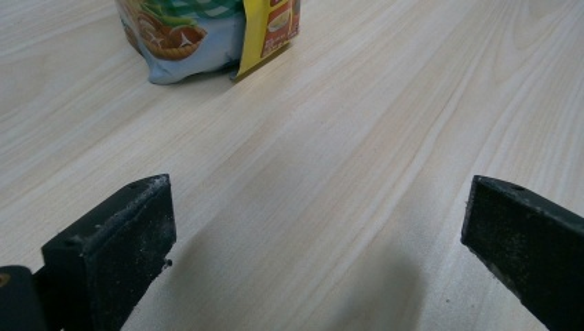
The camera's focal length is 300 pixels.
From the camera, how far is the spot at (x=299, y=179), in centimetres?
Along the camera's viewing axis, the spot at (x=299, y=179) is 12.4 cm out.

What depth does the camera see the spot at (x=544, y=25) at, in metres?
Measured from the camera, the spot at (x=544, y=25) is 0.196 m away.

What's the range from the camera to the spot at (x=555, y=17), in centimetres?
Seen from the camera, the spot at (x=555, y=17) lies at a depth of 20.3 cm.

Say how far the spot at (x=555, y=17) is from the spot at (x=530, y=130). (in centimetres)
The spot at (x=530, y=130) lies at a distance from the spot at (x=555, y=17) of about 11.6 cm.

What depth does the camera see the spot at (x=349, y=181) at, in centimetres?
The camera sees the spot at (x=349, y=181) at a depth of 12.6 cm.

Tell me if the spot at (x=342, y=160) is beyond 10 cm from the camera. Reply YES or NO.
YES

